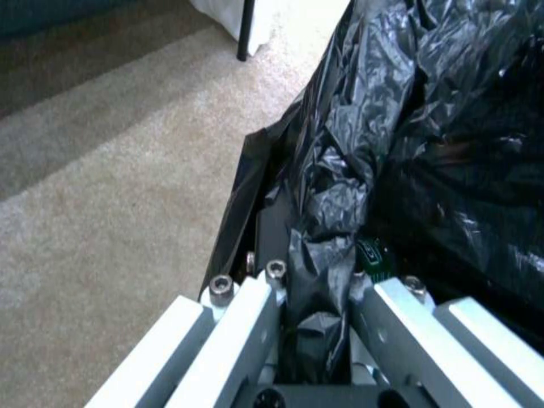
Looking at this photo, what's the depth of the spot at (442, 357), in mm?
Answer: 66 mm.
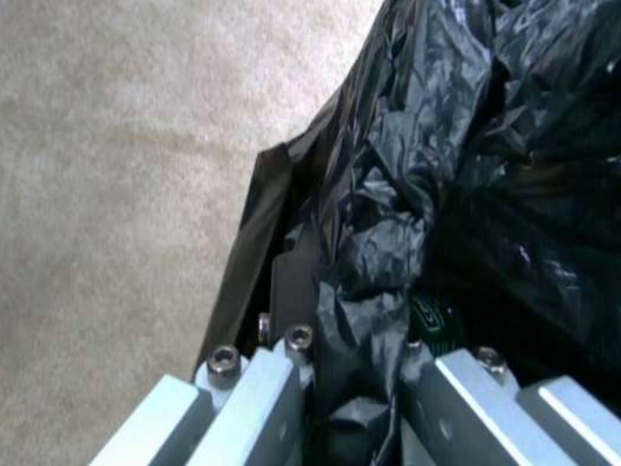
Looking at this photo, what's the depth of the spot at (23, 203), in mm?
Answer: 419 mm.
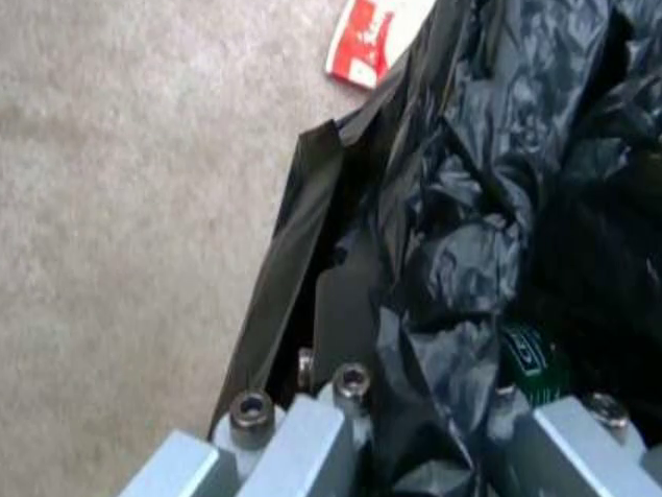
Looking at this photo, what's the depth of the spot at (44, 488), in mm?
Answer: 396 mm.
